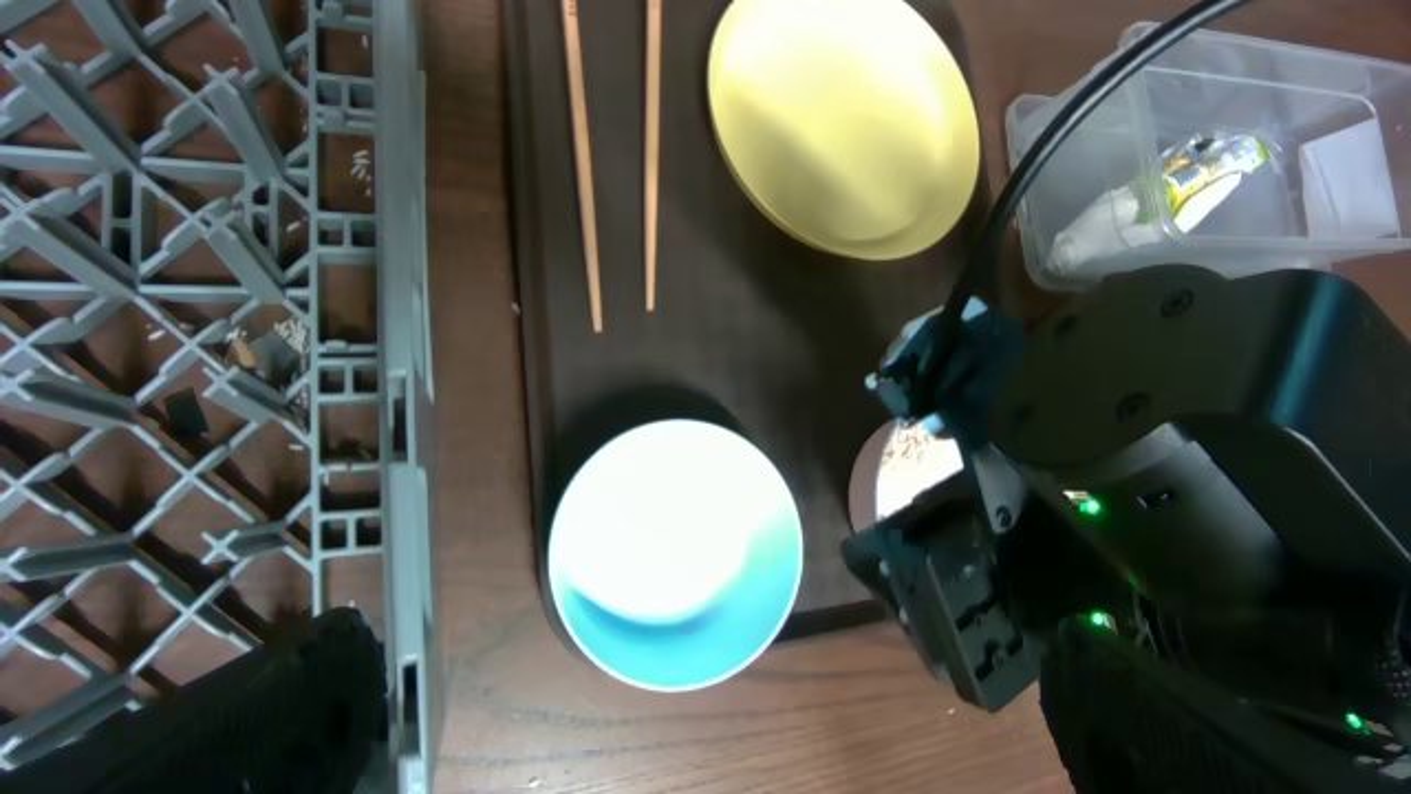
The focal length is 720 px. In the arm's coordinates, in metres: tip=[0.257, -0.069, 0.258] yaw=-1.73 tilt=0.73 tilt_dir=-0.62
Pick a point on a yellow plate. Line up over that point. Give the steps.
Yellow plate: pixel (841, 95)
Where the gripper would land: (502, 562)
Error right in the image ≈ 0.184 m
Error up in the image ≈ 0.281 m
Image right, in the arm's axes = (cos(yaw), sin(yaw)) = (cos(-1.73), sin(-1.73)) = (-0.159, -0.987)
Image up, in the arm's axes = (-sin(yaw), cos(yaw)) = (0.987, -0.159)
Move = error right · image right + error up · image up = 0.184 · (-0.159, -0.987) + 0.281 · (0.987, -0.159) = (0.248, -0.226) m
Target = tip + move = (0.257, -0.069) + (0.248, -0.226) = (0.505, -0.295) m
Distance to move = √(0.248² + (-0.226)²) = 0.336 m
Already lined up (within 0.02 m)? 0.336 ≥ 0.02, so no
